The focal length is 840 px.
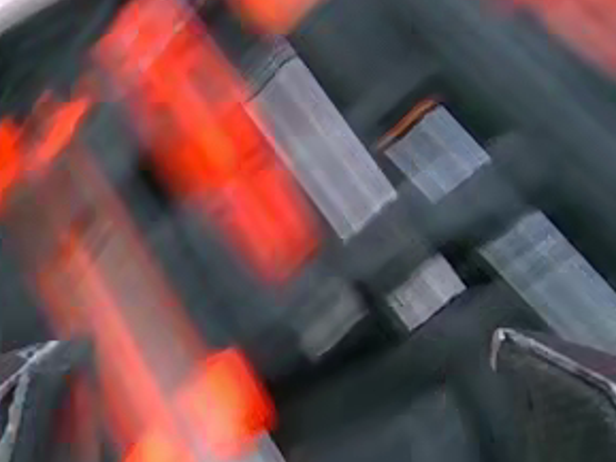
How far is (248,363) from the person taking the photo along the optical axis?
7.24 inches

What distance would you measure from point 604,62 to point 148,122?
0.109 metres

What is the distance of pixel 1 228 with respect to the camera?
0.207 metres

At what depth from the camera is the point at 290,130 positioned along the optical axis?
21.1cm

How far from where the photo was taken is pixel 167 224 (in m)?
0.205

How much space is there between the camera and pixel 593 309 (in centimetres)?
17.7

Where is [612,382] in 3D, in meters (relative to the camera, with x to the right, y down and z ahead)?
(0.028, 0.014, 0.081)

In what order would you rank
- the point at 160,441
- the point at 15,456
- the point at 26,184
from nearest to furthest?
the point at 15,456
the point at 160,441
the point at 26,184

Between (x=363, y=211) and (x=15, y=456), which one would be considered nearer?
(x=15, y=456)

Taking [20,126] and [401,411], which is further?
[20,126]

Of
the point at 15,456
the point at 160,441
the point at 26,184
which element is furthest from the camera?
the point at 26,184

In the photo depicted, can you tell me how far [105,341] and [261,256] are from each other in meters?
0.041

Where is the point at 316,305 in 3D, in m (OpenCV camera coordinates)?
(0.002, 0.017, 0.187)

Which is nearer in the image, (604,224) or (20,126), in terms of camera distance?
(604,224)

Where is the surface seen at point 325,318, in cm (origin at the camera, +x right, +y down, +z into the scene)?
(0.4, 1.9, 18.6)

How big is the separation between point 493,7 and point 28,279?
130 millimetres

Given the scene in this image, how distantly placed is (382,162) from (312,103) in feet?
0.086

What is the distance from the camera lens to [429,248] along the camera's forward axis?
0.189m

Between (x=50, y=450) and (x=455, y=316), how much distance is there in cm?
12.2

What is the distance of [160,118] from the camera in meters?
0.219

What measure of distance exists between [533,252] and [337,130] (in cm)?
5.5

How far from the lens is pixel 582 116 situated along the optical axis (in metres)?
0.190

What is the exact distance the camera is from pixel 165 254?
0.652 ft
